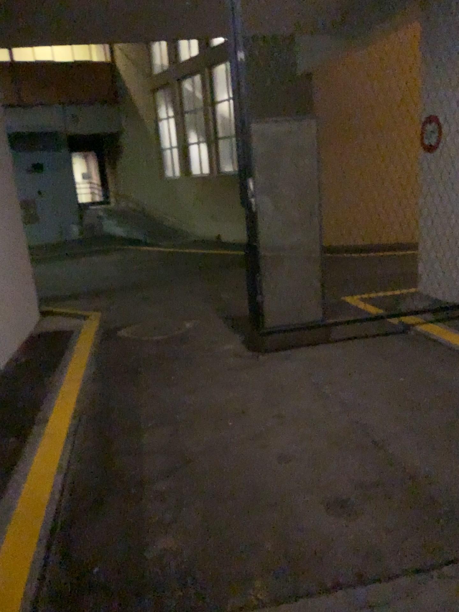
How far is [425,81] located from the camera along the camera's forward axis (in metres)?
4.43

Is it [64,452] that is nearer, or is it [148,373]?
[64,452]

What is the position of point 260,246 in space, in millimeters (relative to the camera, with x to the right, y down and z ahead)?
(281, -464, 4461)

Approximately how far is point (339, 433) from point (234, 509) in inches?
36.7

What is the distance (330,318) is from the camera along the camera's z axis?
4.78 metres

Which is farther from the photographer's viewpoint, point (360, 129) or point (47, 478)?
point (360, 129)

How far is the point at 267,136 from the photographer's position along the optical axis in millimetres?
4262

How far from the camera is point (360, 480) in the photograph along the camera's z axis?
2576 mm

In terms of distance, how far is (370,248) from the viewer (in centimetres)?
470

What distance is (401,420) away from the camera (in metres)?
3.13

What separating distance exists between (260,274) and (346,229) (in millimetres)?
921

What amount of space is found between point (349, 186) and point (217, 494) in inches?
120

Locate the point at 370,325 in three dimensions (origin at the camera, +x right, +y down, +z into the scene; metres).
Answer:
(1.38, 0.25, 4.96)

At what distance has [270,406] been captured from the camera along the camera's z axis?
3533mm

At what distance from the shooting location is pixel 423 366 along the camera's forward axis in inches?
155

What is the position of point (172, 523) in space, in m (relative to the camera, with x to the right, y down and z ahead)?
(-0.26, 1.04, 2.38)

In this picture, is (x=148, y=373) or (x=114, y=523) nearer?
(x=114, y=523)

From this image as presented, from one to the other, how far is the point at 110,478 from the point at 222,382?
4.60ft

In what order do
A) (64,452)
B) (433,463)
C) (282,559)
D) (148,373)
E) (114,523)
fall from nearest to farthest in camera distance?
(282,559) < (114,523) < (433,463) < (64,452) < (148,373)

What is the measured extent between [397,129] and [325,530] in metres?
3.48

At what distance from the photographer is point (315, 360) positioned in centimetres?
432

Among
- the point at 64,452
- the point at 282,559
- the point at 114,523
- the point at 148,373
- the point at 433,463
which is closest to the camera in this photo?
the point at 282,559

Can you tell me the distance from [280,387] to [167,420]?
2.98 ft
